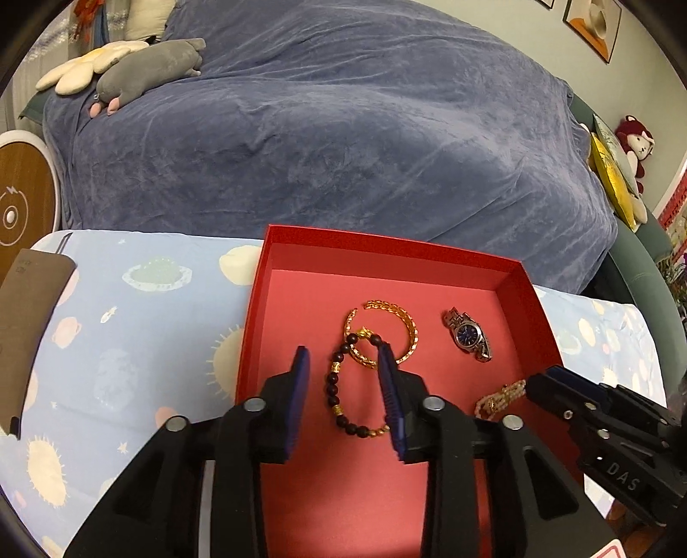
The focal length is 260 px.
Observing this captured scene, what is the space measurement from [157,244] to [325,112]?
493 millimetres

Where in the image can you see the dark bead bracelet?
(332, 382)

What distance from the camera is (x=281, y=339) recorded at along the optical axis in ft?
0.612

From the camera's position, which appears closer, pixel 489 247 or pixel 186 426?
pixel 186 426

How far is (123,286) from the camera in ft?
0.589

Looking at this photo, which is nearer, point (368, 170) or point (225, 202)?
point (368, 170)

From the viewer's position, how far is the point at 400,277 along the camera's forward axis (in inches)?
9.35

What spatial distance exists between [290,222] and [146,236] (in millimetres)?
463

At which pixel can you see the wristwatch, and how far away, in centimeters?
(468,334), 20.8 centimeters

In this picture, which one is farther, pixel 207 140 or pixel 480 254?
pixel 207 140

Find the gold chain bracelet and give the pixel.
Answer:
(405, 319)

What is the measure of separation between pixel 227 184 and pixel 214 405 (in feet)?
1.954

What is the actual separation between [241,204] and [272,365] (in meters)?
0.575

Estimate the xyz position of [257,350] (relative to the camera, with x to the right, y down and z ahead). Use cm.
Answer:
(-5.9, 4.1, 16.9)

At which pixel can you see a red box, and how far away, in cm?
(521, 279), 22.2 cm

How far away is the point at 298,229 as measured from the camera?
19.0 cm

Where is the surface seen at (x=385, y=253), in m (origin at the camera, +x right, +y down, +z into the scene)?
(0.033, -0.029, 0.215)

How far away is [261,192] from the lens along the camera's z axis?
1.997 ft

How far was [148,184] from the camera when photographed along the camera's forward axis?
1.775 feet

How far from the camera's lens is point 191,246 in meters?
0.221

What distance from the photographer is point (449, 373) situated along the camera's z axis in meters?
0.196
